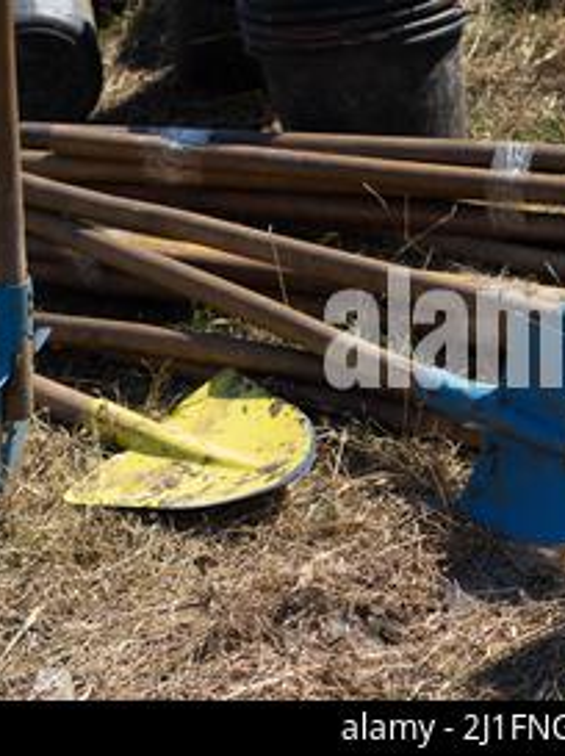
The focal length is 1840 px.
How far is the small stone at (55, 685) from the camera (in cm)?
324.0
